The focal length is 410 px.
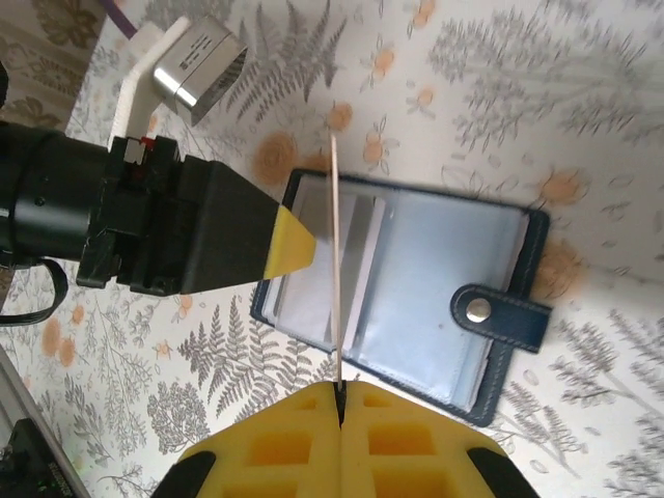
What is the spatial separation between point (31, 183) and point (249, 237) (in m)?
0.090

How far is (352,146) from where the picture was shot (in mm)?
252

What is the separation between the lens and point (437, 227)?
0.668ft

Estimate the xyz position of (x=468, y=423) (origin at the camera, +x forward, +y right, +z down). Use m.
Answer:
(0.187, 0.062, 0.081)

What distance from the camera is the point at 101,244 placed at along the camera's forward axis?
0.498ft

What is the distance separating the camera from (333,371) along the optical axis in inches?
9.20

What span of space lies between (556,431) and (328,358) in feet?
0.391

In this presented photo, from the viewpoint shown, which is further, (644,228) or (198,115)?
(198,115)

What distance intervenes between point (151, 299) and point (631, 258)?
0.328m

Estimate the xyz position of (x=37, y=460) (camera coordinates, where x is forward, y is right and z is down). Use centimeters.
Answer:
(37.8, -28.0, 19.9)

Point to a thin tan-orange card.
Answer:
(335, 270)

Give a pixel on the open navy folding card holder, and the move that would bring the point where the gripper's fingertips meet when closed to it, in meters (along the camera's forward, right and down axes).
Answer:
(415, 301), offset (0.110, 0.039, -0.009)

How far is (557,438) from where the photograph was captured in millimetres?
170

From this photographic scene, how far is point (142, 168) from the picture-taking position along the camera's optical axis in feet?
0.542

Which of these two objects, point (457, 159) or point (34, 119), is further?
point (34, 119)

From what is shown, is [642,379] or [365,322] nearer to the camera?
[642,379]

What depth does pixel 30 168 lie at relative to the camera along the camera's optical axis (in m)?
0.163

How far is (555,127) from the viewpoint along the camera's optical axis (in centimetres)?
19.1

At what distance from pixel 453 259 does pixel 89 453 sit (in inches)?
14.19
